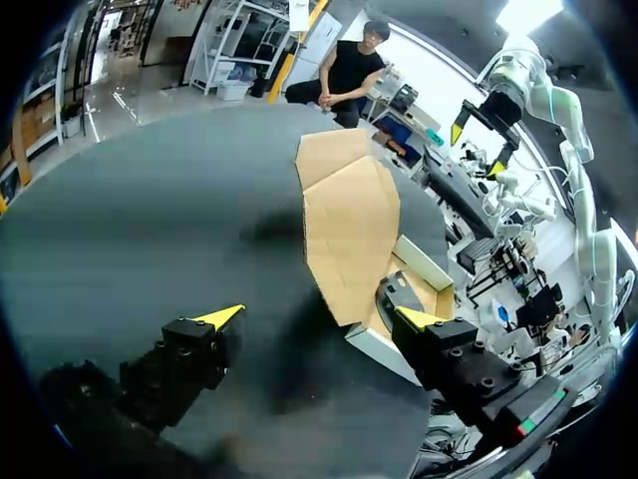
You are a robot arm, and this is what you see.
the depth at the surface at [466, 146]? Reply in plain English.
Measured from the camera, the surface at [466, 146] is 341.9 cm away.
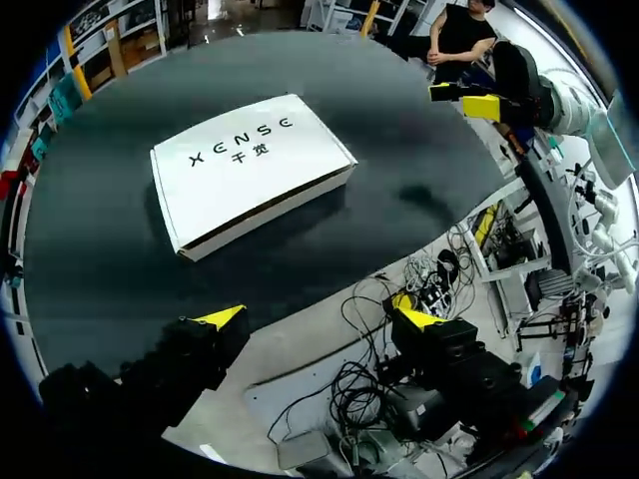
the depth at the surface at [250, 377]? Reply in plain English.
Measured from the camera, the surface at [250, 377] is 71.8 cm away.
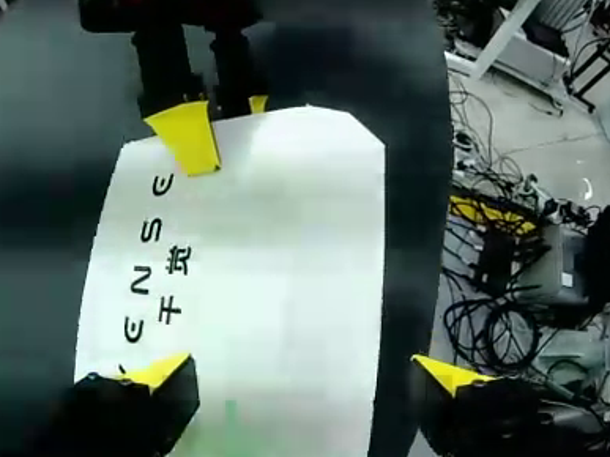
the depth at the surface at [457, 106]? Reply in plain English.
Measured from the camera, the surface at [457, 106] is 127.8 cm away.
